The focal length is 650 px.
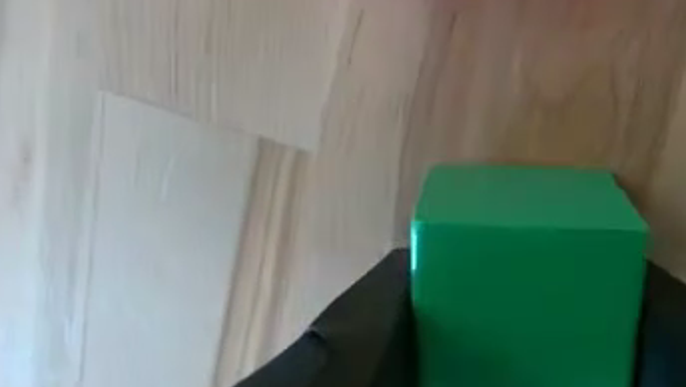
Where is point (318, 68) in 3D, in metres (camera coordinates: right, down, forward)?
(-0.004, -0.022, 0.113)

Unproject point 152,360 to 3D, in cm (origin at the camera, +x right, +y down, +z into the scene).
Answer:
(-3.8, 3.4, 14.2)

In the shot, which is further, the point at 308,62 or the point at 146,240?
the point at 146,240

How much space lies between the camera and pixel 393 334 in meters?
0.076

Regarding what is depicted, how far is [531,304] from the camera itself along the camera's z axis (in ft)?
0.268

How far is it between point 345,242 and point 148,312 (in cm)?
4.6

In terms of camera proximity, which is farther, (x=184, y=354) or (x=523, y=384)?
(x=184, y=354)

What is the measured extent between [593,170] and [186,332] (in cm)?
8.6

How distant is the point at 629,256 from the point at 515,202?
0.018 metres

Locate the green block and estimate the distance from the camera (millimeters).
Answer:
[529, 296], 81 millimeters

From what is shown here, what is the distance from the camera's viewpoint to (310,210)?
0.121 m

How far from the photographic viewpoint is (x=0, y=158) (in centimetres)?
14.0

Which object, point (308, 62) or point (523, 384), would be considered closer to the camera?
point (523, 384)

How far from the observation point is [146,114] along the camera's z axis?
12.6 centimetres

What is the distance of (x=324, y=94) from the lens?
0.375ft

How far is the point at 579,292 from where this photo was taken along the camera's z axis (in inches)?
3.15

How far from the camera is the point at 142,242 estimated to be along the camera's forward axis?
13.4 cm

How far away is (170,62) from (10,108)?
0.118ft
